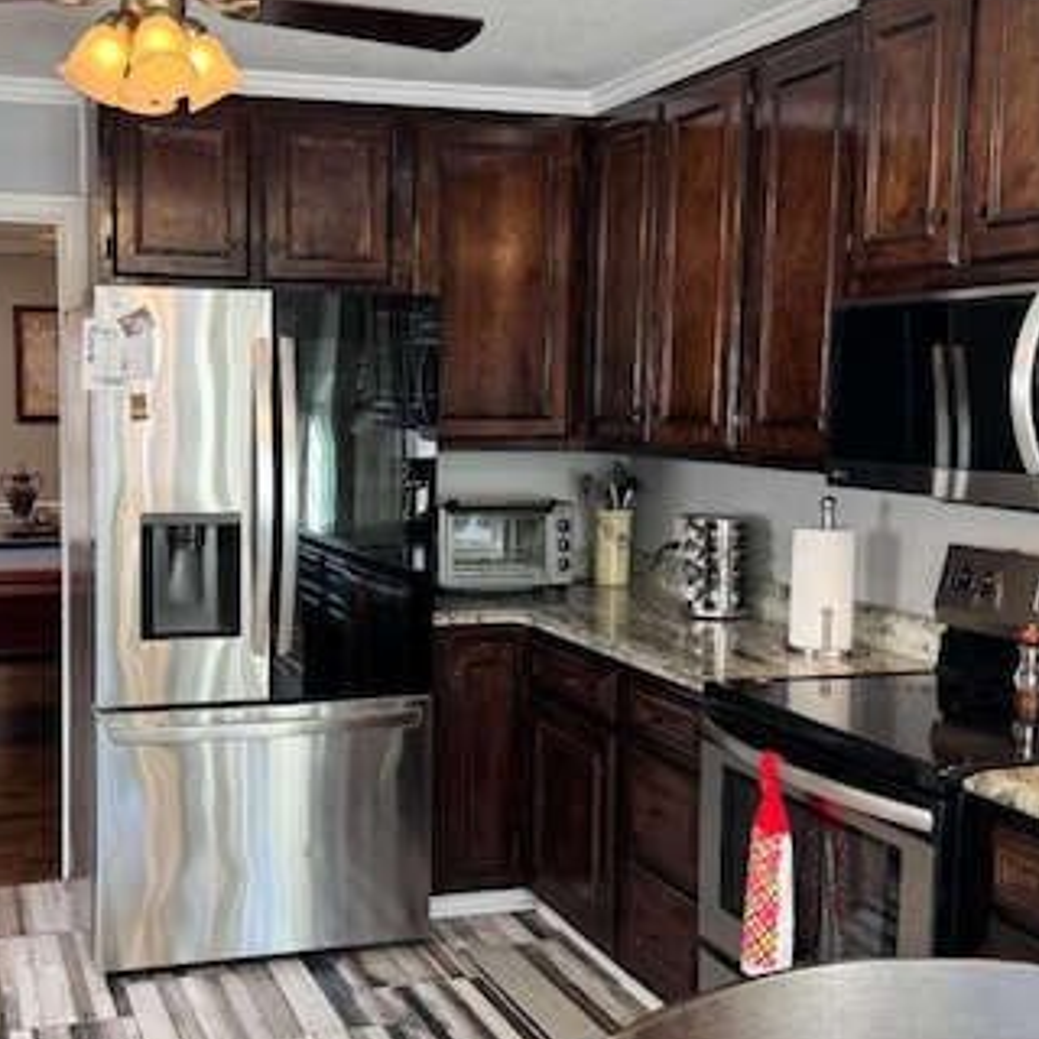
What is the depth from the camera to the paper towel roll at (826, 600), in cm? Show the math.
Edge pixels: (824, 529), (820, 655)
Real size across the view ≈ 30.1 cm
Size in pixels = sqrt((824 - 820)^2 + (655 - 529)^2) = 126 px
Focal length ≈ 1390 px
Distance from the camera = focal length * real size / size in pixels = 1390 * 30.1 / 126 = 332.1 cm
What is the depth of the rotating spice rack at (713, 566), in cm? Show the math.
Edge pixels: (714, 513), (710, 620)
Real size across the view ≈ 29.4 cm
Size in pixels = sqrt((714 - 710)^2 + (620 - 513)^2) = 107 px
Distance from the camera = focal length * real size / size in pixels = 1390 * 29.4 / 107 = 381.9 cm
